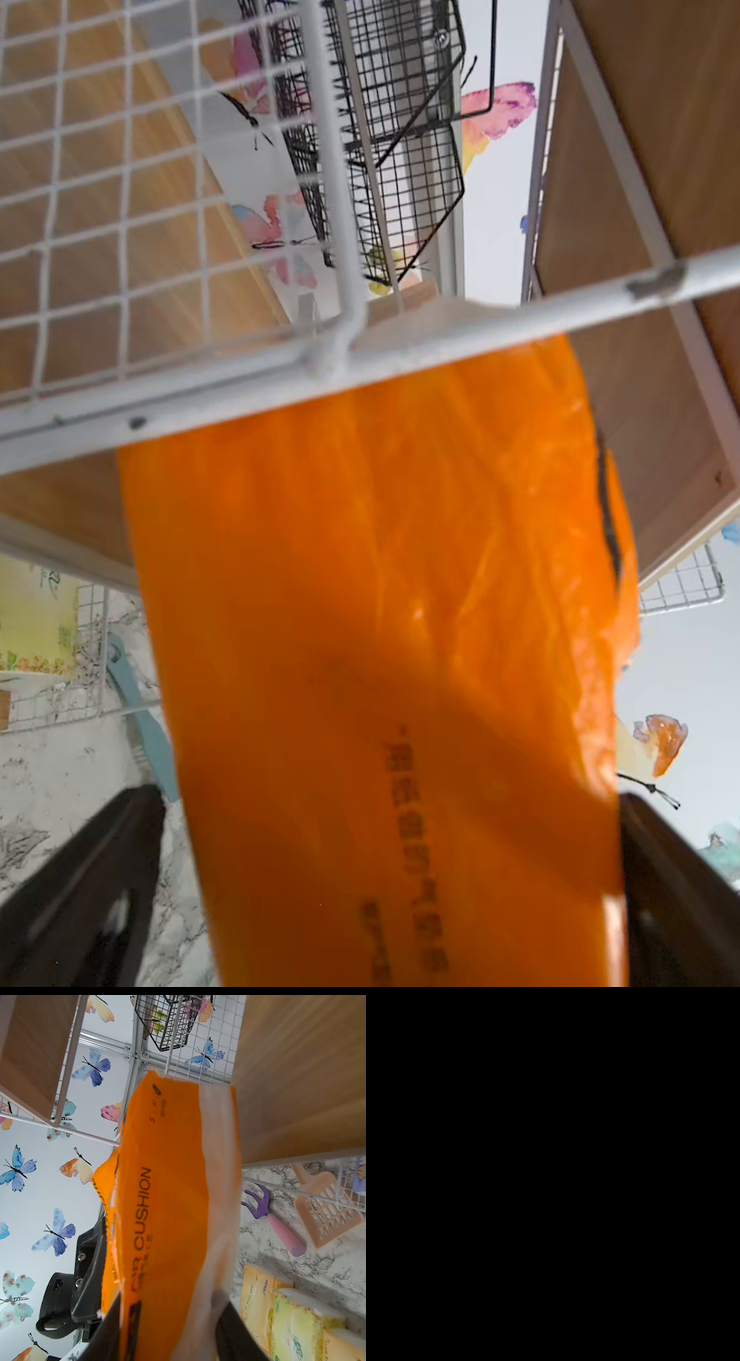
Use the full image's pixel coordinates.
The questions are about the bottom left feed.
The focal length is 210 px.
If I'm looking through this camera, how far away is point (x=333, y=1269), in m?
approx. 0.340 meters

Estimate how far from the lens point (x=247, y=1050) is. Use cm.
approx. 19.2 centimeters

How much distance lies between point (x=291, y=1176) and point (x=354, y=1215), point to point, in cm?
approx. 14.4 centimeters

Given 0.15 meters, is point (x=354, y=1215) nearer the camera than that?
no

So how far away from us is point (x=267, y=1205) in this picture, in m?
approx. 0.495 meters

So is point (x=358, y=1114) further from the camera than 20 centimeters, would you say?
no

